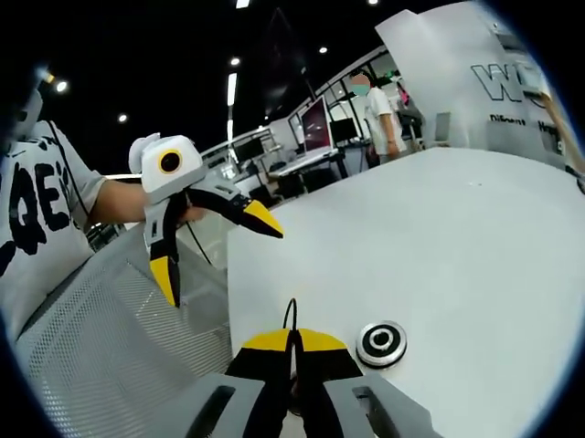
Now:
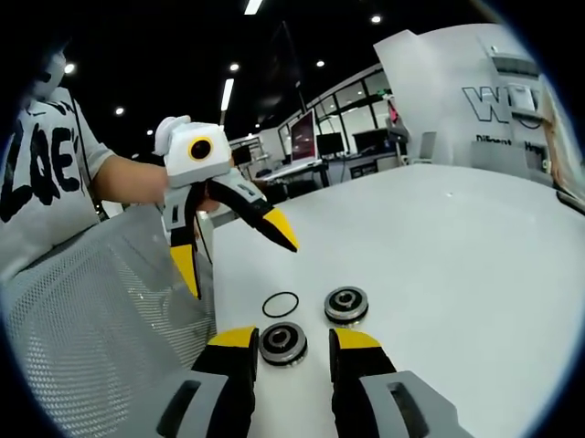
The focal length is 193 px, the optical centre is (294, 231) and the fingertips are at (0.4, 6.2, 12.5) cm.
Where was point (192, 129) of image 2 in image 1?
[159, 144]
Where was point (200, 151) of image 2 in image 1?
[170, 164]
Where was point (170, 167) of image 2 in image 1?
[146, 184]
